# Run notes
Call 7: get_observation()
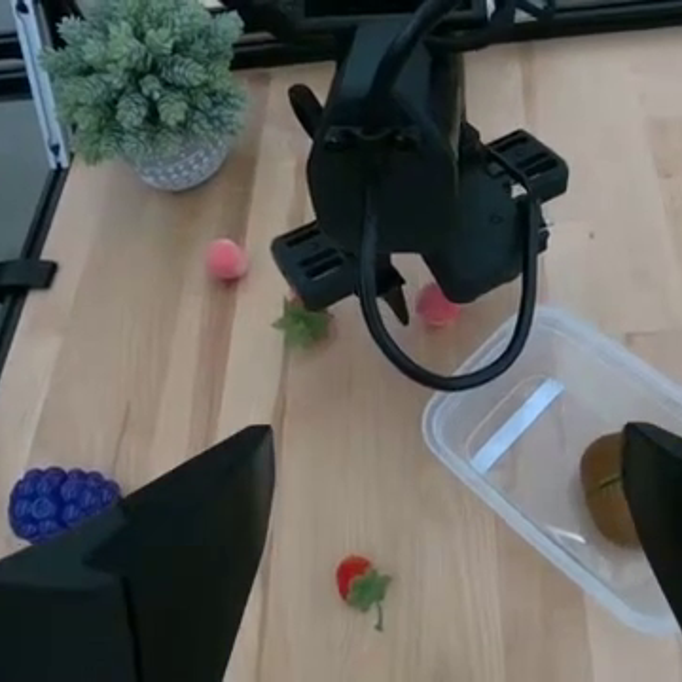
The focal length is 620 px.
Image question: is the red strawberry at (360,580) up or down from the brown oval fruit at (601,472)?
down

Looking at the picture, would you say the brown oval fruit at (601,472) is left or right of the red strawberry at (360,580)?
right

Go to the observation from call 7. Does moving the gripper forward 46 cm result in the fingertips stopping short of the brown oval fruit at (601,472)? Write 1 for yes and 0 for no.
0

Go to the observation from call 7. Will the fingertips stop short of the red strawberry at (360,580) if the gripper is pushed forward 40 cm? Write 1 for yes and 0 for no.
0

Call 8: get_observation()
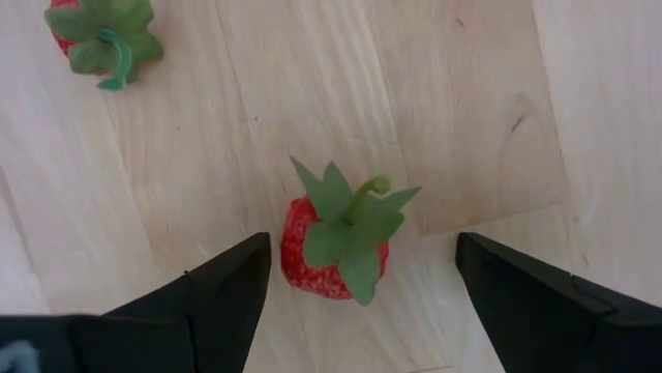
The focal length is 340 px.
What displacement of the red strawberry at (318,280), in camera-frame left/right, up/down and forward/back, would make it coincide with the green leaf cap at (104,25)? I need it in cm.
6.3 cm to the left, then 7.4 cm up, then 0.2 cm forward

